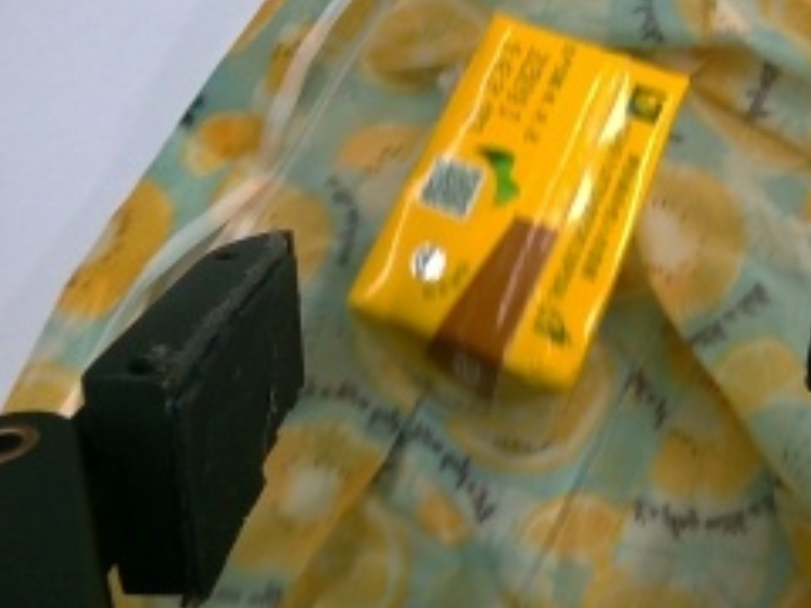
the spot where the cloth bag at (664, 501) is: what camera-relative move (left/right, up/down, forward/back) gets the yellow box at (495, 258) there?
right 47 mm, down 71 mm, forward 80 mm

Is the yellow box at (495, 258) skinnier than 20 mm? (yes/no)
no

